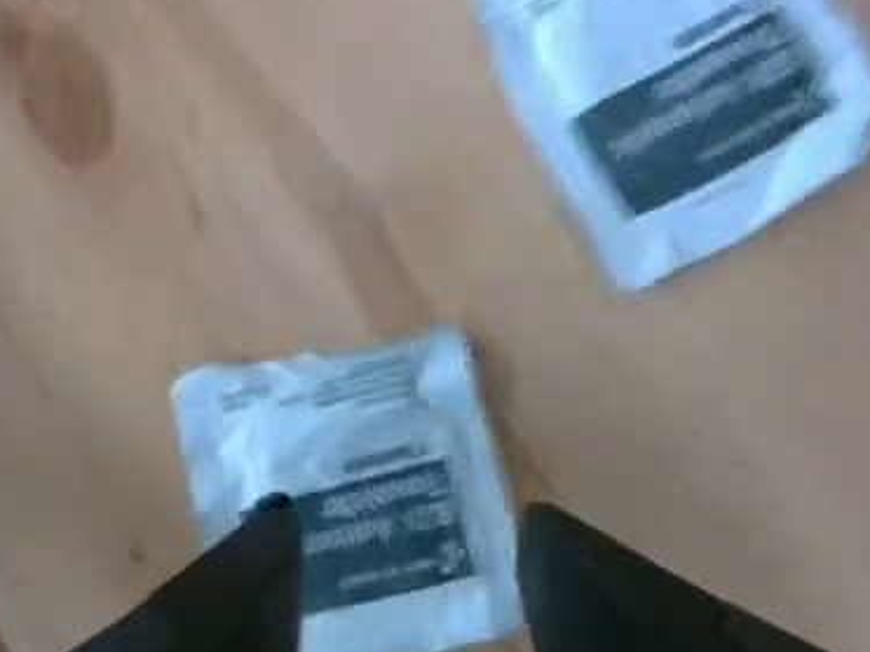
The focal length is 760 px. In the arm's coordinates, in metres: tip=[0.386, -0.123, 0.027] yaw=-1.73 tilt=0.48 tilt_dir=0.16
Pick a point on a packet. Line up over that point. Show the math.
Packet: pixel (350, 432)
Spot straight below the gripper: (435, 541)
Offset right in the picture ~ -0.013 m
Offset up in the picture ~ 0.017 m
Picture right, in the arm's axes = (cos(yaw), sin(yaw)) = (cos(-1.73), sin(-1.73)) = (-0.159, -0.987)
Picture up, in the arm's axes = (-sin(yaw), cos(yaw)) = (0.987, -0.159)
Move = offset right * picture right + offset up * picture up = -0.013 * (-0.159, -0.987) + 0.017 * (0.987, -0.159) = (0.019, 0.010) m
Target = tip + move = (0.386, -0.123) + (0.019, 0.010) = (0.405, -0.113) m
Length of the move = sqrt(0.019**2 + 0.010**2) = 0.021 m
Lined up to begin with (within 0.02 m)? 0.021 >= 0.02, so no
